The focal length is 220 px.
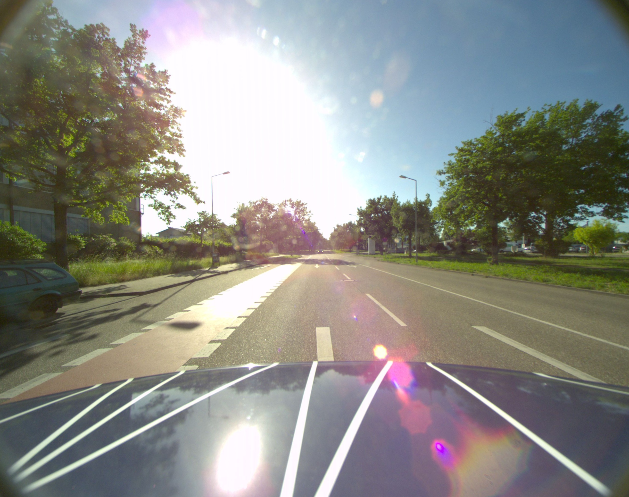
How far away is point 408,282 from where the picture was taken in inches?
429

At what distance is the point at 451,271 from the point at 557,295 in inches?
287

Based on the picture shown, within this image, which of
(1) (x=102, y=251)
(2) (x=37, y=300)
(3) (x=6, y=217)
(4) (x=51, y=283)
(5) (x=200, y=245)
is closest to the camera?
(2) (x=37, y=300)

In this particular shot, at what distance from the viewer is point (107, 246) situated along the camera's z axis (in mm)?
17780

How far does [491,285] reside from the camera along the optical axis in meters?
10.2

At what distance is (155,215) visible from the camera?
1540 centimetres

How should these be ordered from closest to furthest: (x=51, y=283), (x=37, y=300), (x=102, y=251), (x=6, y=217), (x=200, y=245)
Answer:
(x=37, y=300), (x=51, y=283), (x=6, y=217), (x=102, y=251), (x=200, y=245)

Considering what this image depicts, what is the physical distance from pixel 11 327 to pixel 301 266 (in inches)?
673

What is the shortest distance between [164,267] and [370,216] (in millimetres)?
29939

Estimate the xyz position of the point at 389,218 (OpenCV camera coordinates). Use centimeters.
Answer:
(1178, -525, 3548)

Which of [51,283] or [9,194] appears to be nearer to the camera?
[51,283]

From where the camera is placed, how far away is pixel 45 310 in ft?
18.0

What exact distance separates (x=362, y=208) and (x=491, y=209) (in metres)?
26.3

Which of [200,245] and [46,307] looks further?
[200,245]

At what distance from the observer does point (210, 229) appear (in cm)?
2330

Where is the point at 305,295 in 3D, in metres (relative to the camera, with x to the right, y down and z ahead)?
(-0.36, 1.60, 7.99)

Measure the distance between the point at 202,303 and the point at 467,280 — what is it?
1251cm

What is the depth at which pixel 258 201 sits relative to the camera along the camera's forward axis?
4648 cm

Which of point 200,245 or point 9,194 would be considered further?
point 200,245

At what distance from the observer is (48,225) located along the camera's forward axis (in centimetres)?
1668

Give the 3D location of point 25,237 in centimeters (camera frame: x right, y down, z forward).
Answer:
(-1438, -65, 1094)

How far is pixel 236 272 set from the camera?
1737 centimetres

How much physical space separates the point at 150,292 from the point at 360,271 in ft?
39.2
